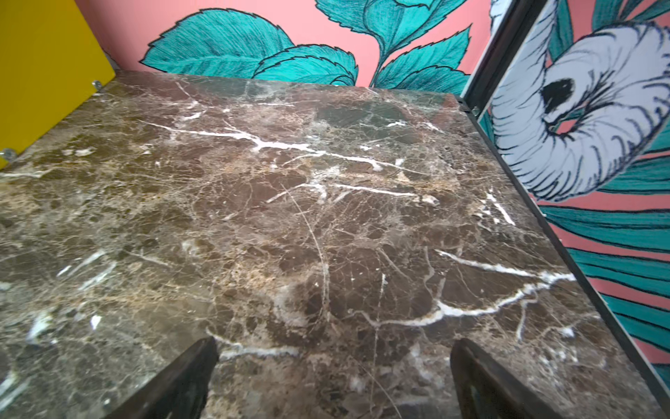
Input: How far is the surface at (176, 188) from where the picture was taken? No need to be exact.
Output: The range from the camera to the surface at (176, 188) is 218 millimeters.
Input: farther from camera: the surface at (381, 336) or the surface at (91, 152)?
Output: From the camera's viewpoint, the farther of the surface at (381, 336) and the surface at (91, 152) is the surface at (91, 152).
Input: What's the distance to the surface at (373, 211) from the camera position? No need to be exact.
Output: Seen from the camera, the surface at (373, 211) lies at a depth of 224 millimeters.
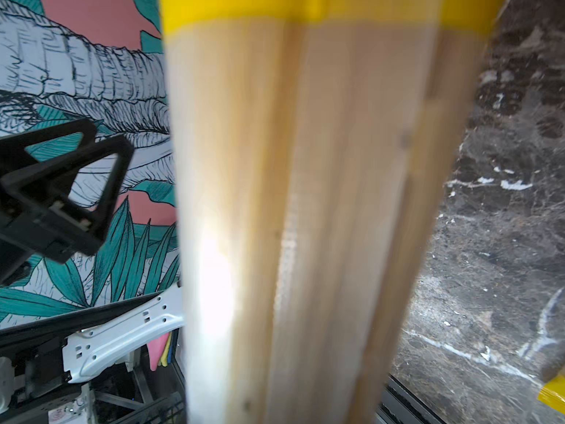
Input: How far is the surface at (412, 365) from where the picture was taken? No need to be exact.
Output: The range from the camera to the surface at (412, 365) is 305 millimeters.
Input: farther from camera: the surface at (42, 205) or the surface at (497, 361)?
Output: From the camera's viewpoint, the farther of the surface at (42, 205) and the surface at (497, 361) is the surface at (497, 361).
Input: What's the distance to the surface at (392, 402) from the camera position? No need to be exact.
Output: Seen from the camera, the surface at (392, 402) lies at a depth of 322 millimeters.
